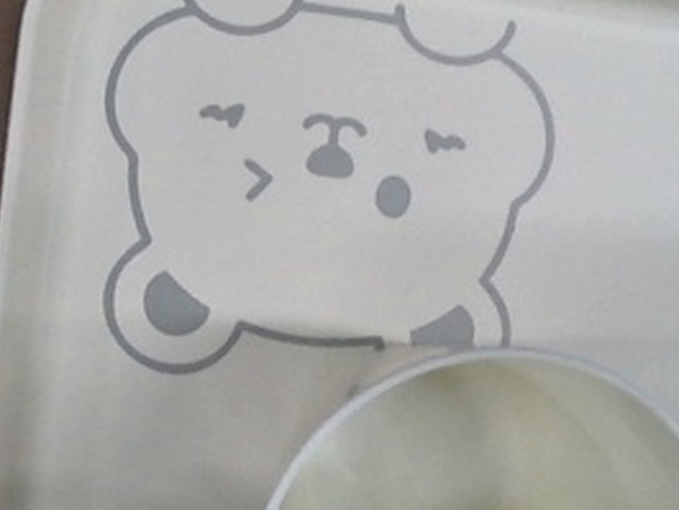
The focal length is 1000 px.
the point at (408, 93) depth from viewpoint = 9.1 inches
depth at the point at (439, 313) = 9.2 inches
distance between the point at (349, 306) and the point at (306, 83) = 2.1 inches
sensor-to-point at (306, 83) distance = 9.0 inches
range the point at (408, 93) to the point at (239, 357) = 2.8 inches
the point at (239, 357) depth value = 9.0 inches
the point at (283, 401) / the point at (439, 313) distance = 1.6 inches
